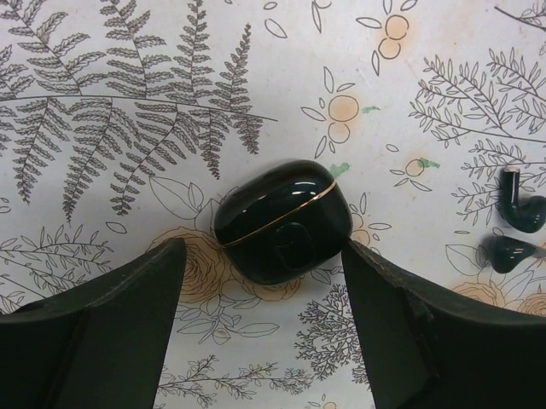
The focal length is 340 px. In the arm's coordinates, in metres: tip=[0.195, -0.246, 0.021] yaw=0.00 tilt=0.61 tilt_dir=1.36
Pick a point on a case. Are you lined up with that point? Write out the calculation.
Case: pixel (285, 221)
Going straight down, the gripper lands at: (263, 247)
Gap right in the image ≈ 0.007 m
Gap up in the image ≈ 0.018 m
Image right, in the arm's axes = (cos(yaw), sin(yaw)) = (cos(0.00), sin(0.00)) = (1.000, 0.000)
Image up, in the arm's axes = (-sin(yaw), cos(yaw)) = (0.000, 1.000)
Move = gap right · image right + gap up · image up = 0.007 · (1.000, 0.000) + 0.018 · (0.000, 1.000) = (0.007, 0.018) m
New position = tip + move = (0.195, -0.246) + (0.007, 0.018) = (0.202, -0.228) m
Length of the move = √(0.007² + 0.018²) = 0.019 m
Lined up (within 0.02 m)? 0.019 < 0.02, so yes
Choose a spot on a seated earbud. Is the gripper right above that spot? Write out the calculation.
Seated earbud: pixel (525, 216)
Going straight down, the gripper lands at: (263, 247)
Gap right in the image ≈ 0.119 m
Gap up in the image ≈ 0.014 m
Image right, in the arm's axes = (cos(yaw), sin(yaw)) = (cos(0.00), sin(0.00)) = (1.000, 0.000)
Image up, in the arm's axes = (-sin(yaw), cos(yaw)) = (0.000, 1.000)
Move = gap right · image right + gap up · image up = 0.119 · (1.000, 0.000) + 0.014 · (0.000, 1.000) = (0.119, 0.014) m
New position = tip + move = (0.195, -0.246) + (0.119, 0.014) = (0.314, -0.232) m
Length of the move = √(0.119² + 0.014²) = 0.120 m
Lined up (within 0.02 m)? 0.120 ≥ 0.02, so no
